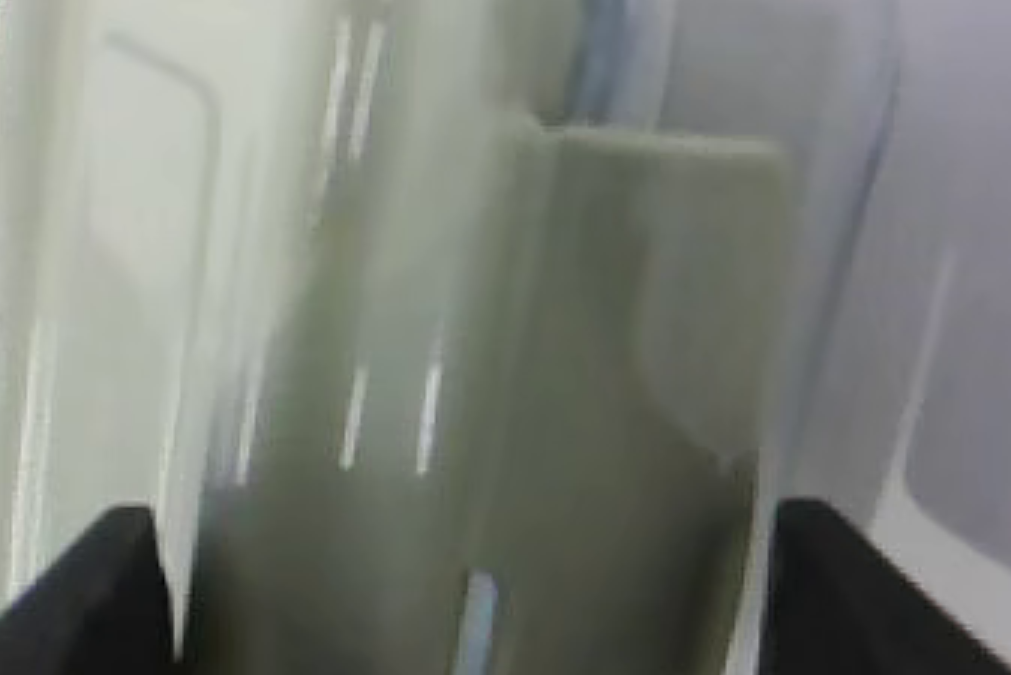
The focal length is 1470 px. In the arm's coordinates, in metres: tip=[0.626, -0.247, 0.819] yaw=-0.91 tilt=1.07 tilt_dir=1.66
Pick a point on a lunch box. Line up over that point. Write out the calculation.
Lunch box: pixel (379, 382)
Spot straight below the gripper: (459, 604)
Error right in the picture ≈ 0.019 m, ignoring height (the point only appears left of the landing spot because of the viewpoint)
Error up in the picture ≈ 0.018 m
Picture right, in the arm's axes = (cos(yaw), sin(yaw)) = (cos(-0.91), sin(-0.91)) = (0.614, -0.790)
Picture up, in the arm's axes = (-sin(yaw), cos(yaw)) = (0.790, 0.614)
Move = error right * picture right + error up * picture up = 0.019 * (0.614, -0.790) + 0.018 * (0.790, 0.614) = (0.026, -0.004) m
Goal = tip + move = (0.626, -0.247) + (0.026, -0.004) = (0.652, -0.251) m
Distance to move = sqrt(0.026^2 + (-0.004)^2) = 0.026 m
Lined up to begin with (within 0.02 m)? 0.026 >= 0.02, so no
